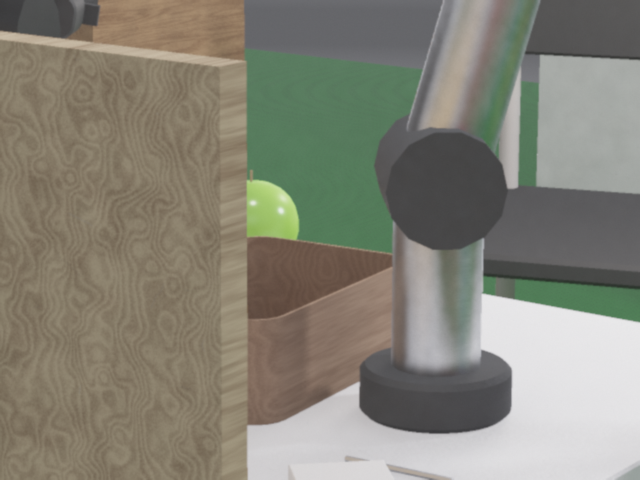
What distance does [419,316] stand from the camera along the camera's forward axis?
1499 millimetres

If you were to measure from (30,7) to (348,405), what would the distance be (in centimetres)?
37.5

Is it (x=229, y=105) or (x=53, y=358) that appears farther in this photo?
(x=53, y=358)

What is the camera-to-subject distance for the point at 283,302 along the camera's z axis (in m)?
1.73

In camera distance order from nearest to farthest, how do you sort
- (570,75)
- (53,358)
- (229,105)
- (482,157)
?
(229,105) → (53,358) → (482,157) → (570,75)

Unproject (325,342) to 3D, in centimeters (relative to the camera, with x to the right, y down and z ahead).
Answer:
(0.4, 7.3, 155.9)

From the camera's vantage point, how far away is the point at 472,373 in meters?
1.51

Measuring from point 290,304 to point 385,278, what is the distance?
0.424 ft

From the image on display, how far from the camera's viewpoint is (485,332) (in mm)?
1739

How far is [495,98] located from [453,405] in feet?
0.69

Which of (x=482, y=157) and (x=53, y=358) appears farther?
(x=482, y=157)

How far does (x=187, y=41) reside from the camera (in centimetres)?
331.3

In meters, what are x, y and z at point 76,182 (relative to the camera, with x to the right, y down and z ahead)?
(-0.119, -0.028, 1.070)

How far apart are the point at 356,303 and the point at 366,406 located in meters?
0.10

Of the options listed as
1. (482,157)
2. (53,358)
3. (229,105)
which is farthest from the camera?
(482,157)

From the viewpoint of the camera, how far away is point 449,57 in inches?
57.55

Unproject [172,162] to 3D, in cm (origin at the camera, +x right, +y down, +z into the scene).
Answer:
(-6.9, -3.6, 103.1)

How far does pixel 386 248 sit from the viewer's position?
15.378ft

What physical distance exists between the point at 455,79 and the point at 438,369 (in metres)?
0.20

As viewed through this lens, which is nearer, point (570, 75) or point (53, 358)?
point (53, 358)

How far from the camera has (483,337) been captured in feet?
5.66

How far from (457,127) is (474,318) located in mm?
137

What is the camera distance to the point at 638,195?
307.9cm
